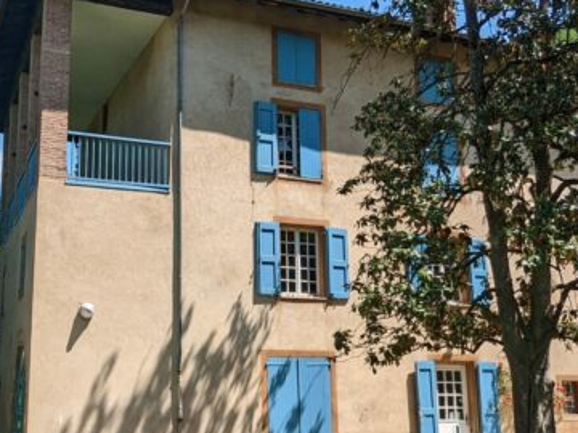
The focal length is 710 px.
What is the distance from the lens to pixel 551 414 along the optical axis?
1190 centimetres

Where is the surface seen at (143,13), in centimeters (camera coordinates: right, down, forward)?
(-312, -427, 1491)

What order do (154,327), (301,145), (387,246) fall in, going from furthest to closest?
(301,145) > (154,327) > (387,246)

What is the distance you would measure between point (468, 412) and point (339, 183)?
5767 millimetres

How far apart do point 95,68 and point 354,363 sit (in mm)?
9843

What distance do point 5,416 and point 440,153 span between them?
10742mm

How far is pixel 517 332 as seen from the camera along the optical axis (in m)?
11.7

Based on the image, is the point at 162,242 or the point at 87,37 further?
the point at 87,37

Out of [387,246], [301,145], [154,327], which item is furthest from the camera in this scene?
[301,145]

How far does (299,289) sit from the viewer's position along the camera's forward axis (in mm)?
15065

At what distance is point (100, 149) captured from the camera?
14073mm

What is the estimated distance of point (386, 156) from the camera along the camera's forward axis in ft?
40.1

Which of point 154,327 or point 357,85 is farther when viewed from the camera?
point 357,85

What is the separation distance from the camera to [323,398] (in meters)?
14.4

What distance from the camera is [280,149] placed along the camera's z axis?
51.2 ft

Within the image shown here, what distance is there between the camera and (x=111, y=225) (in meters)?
13.3

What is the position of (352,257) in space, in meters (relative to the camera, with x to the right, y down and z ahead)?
(1.29, 0.90, 15.65)

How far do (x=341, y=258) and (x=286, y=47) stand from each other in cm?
482

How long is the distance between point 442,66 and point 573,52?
427cm

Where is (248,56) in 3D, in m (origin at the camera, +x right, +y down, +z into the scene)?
(-0.96, -3.42, 15.48)

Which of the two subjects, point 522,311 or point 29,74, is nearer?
point 522,311

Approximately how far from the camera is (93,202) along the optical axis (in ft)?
43.4

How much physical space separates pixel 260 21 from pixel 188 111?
2.80 meters
